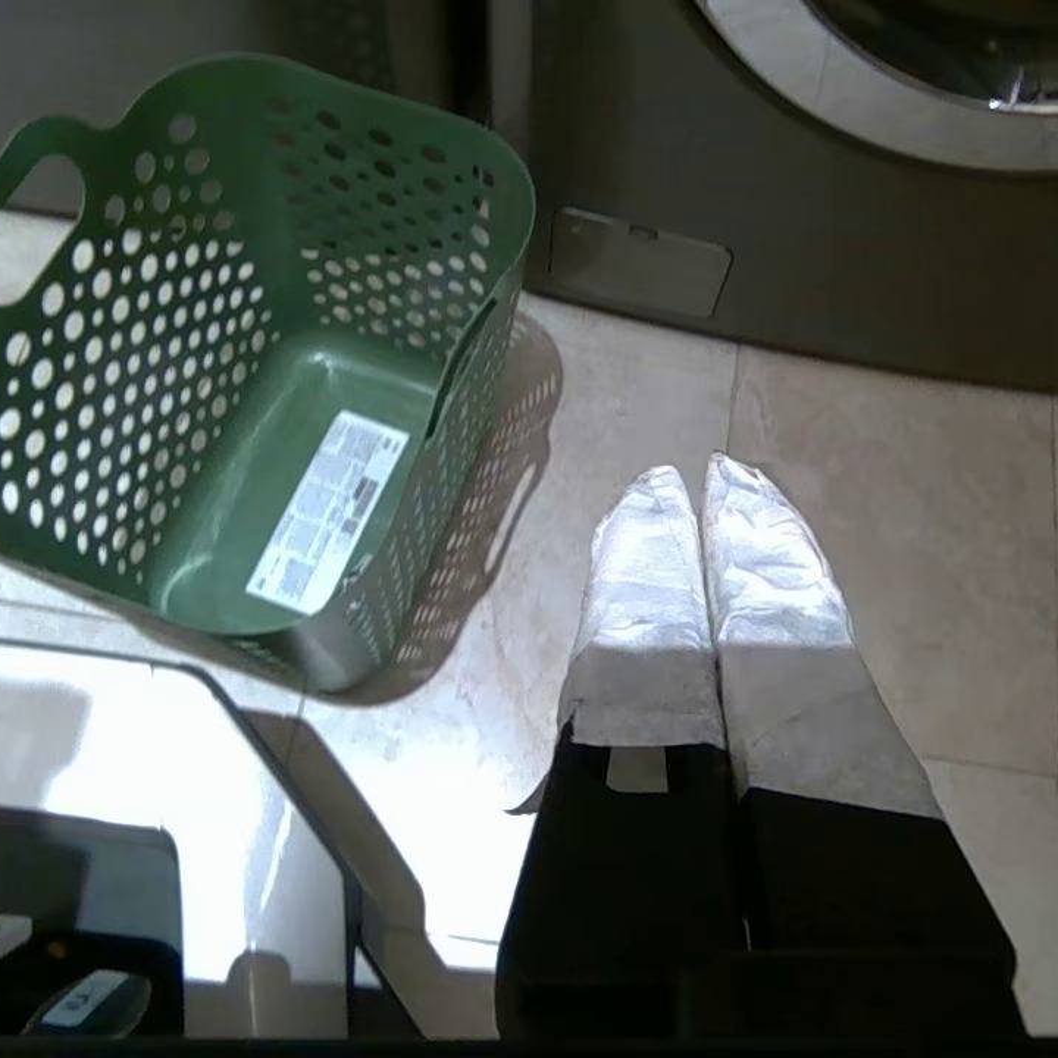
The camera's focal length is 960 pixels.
[request] Is the white taped label seen at column 301, row 563 less than 0.033 m wide from edge to edge? Reply YES or NO.
[reply] NO.
[request] Tell me: right or left, which way does the white taped label seen at column 301, row 563 have to move to be centred across the width of the photo?
[reply] right
[request] Which way must the basket seen at column 197, row 423 move to be centred horizontally in the photo, right or left?
[reply] right
